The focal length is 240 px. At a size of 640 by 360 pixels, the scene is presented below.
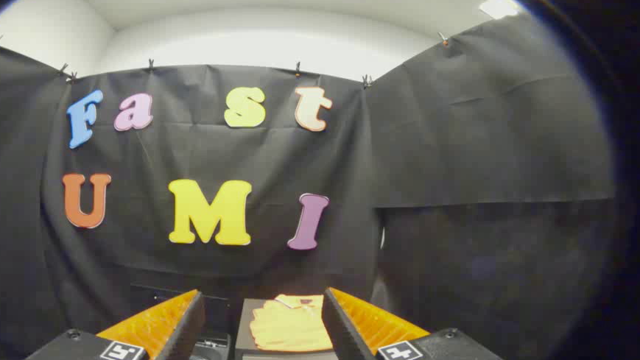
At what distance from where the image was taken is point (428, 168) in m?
0.92

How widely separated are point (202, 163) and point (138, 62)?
887 mm

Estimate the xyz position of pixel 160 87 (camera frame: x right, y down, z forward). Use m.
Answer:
(-0.752, -0.565, 0.907)

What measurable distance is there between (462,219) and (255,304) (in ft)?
2.60

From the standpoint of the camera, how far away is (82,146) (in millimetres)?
725

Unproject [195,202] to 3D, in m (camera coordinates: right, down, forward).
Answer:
(-0.521, 0.102, 0.901)

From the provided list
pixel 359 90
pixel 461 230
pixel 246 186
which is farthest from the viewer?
pixel 359 90

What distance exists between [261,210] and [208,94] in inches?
27.78

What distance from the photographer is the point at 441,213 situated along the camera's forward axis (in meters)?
0.83

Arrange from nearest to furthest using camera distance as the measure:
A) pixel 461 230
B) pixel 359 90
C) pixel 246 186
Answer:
pixel 461 230
pixel 246 186
pixel 359 90

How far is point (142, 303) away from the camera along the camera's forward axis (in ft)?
1.70

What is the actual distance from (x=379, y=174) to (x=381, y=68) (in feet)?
2.95

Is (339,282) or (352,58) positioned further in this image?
(352,58)

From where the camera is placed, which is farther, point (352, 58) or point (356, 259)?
point (352, 58)

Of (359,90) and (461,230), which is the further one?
(359,90)

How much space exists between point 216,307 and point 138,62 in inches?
58.93

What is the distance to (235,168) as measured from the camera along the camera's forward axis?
1.00 metres

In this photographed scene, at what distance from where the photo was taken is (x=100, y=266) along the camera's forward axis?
2.284 ft

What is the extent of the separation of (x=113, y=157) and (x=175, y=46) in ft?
2.79

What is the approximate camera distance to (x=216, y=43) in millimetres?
1096

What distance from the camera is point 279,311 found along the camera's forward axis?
54.6 centimetres

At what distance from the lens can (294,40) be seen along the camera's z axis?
1280 millimetres

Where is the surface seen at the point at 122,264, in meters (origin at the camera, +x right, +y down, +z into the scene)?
(-0.903, 0.447, 0.750)
